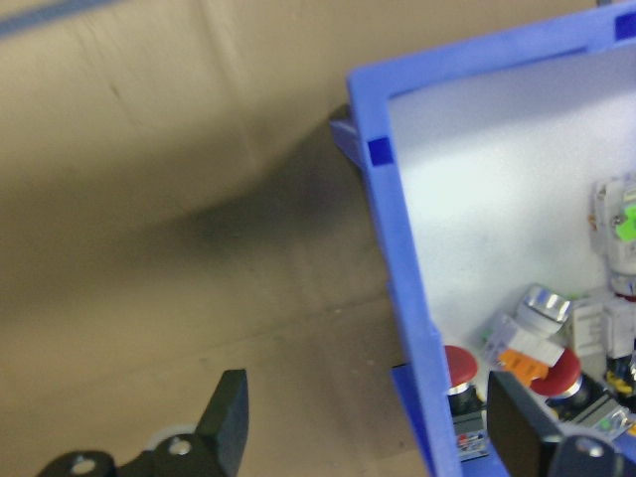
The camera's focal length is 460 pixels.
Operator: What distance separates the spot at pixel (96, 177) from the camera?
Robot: The spot at pixel (96, 177) sits about 317 millimeters away.
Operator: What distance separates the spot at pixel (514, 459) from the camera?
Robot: The spot at pixel (514, 459) sits about 134 millimeters away.
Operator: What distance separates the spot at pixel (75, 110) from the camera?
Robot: The spot at pixel (75, 110) sits about 305 millimeters away.
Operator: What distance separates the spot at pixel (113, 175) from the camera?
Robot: The spot at pixel (113, 175) sits about 317 millimeters away.
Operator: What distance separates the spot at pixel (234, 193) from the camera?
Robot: The spot at pixel (234, 193) sits about 328 millimeters away.
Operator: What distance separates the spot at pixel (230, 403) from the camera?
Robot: The spot at pixel (230, 403) sits about 130 millimeters away.
